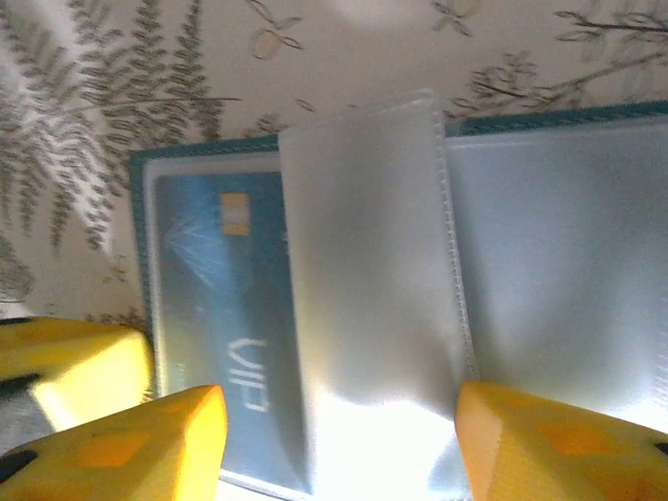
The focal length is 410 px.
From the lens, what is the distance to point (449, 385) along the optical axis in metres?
0.090

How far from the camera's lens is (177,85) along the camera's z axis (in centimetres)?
12.3

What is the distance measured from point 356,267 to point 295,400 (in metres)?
0.040

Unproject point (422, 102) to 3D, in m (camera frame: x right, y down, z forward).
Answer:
(0.018, -0.032, 0.087)

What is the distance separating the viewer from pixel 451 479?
92 mm

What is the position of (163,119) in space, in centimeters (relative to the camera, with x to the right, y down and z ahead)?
(-5.4, -4.1, 12.7)

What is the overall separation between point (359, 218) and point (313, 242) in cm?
1.3

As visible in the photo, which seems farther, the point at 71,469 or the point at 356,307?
the point at 356,307

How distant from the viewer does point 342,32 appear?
0.334 feet

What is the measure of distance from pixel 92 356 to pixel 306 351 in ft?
0.199

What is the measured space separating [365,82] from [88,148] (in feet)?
0.337

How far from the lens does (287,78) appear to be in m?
0.109

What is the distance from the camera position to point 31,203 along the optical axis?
0.156 m

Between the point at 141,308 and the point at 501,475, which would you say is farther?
the point at 141,308

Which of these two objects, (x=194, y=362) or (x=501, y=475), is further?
(x=194, y=362)

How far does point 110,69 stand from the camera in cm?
13.4

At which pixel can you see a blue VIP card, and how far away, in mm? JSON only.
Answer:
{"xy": [224, 314], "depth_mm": 111}

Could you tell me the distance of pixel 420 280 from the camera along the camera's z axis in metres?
0.089
